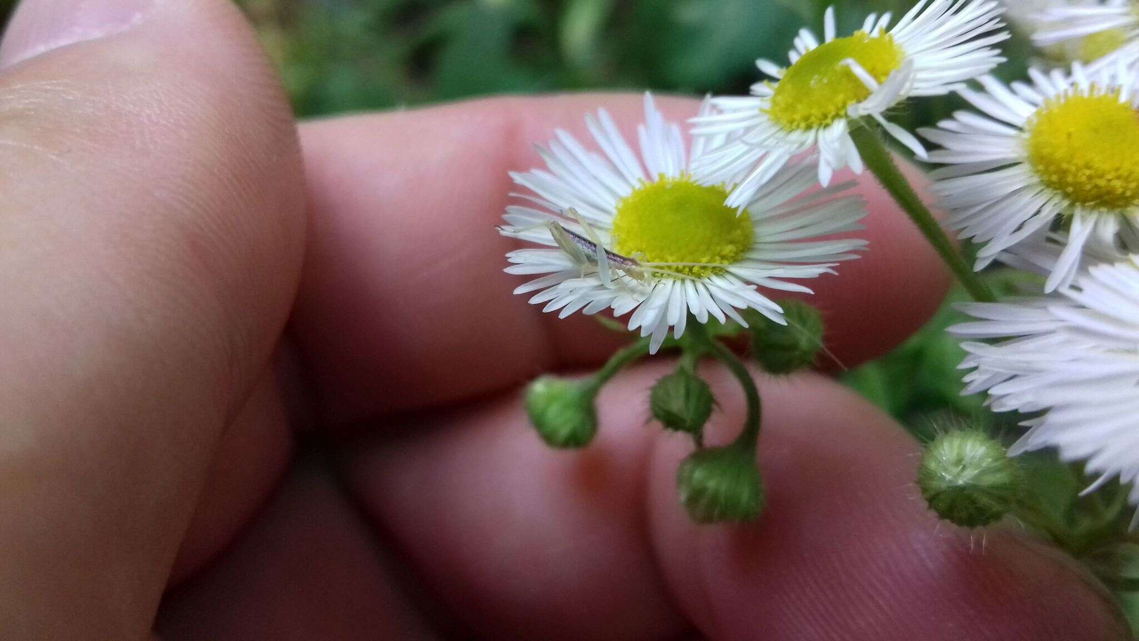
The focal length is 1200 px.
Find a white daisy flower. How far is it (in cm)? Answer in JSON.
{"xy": [667, 231], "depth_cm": 6.5}
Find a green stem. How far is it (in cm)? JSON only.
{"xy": [915, 209], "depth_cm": 6.3}
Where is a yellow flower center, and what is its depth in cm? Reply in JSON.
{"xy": [832, 80], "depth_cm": 6.1}
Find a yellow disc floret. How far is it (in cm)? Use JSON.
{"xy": [681, 227], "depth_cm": 6.4}
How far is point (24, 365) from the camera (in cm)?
5.5
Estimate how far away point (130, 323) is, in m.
0.059
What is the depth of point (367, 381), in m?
0.095
